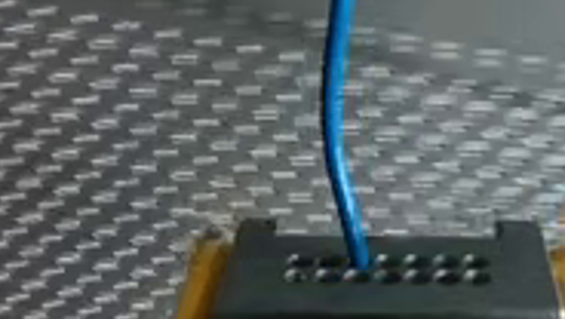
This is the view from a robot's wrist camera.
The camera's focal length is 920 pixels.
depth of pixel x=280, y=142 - 45.7 cm.
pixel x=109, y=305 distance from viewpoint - 51.2 cm.
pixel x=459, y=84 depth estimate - 42.8 cm.
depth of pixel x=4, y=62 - 47.3 cm.
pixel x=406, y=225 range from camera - 45.8 cm.
